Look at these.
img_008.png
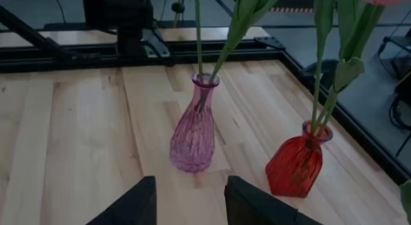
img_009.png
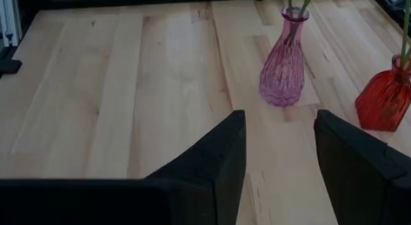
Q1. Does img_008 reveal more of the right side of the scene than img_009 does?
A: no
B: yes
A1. B: yes

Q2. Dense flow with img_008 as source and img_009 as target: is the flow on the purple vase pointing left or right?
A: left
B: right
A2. B: right

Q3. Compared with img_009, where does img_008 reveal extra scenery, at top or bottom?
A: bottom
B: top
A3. B: top

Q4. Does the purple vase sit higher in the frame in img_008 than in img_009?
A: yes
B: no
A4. B: no

